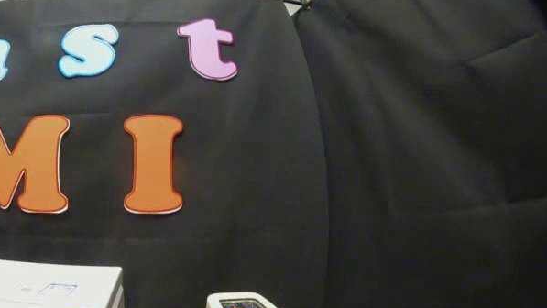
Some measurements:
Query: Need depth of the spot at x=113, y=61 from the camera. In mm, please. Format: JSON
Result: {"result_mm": 735}
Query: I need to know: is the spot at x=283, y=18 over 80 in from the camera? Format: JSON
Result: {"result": false}
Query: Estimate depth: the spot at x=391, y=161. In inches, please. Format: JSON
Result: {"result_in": 30.4}
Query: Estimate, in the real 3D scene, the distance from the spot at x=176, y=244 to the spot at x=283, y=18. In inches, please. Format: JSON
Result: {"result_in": 40.7}
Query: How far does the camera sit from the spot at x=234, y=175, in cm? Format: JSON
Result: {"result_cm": 80.4}
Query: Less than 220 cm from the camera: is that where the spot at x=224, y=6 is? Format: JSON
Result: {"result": true}
